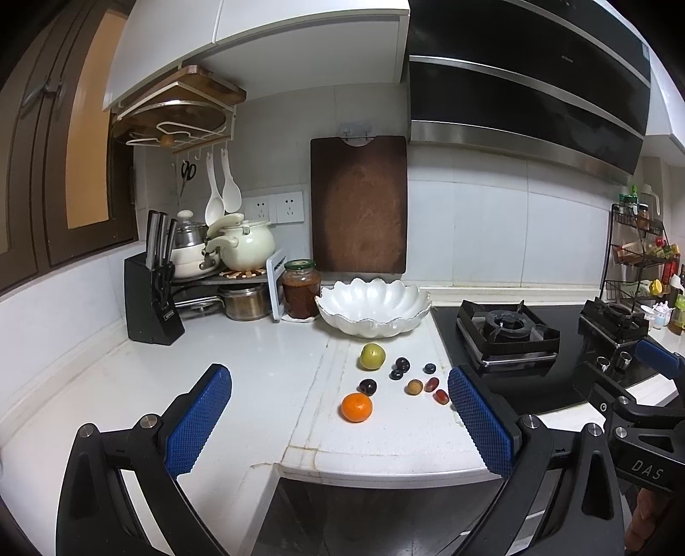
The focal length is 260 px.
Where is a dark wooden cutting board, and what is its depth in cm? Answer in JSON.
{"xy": [358, 184], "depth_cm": 67.8}
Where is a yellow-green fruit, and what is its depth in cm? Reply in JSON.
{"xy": [372, 358], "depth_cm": 45.9}
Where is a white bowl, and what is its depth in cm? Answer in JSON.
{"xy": [367, 309], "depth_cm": 72.2}
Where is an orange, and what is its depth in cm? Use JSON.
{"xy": [355, 408], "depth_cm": 34.5}
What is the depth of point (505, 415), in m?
0.070
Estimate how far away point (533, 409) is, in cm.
30.6
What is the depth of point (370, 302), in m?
0.750
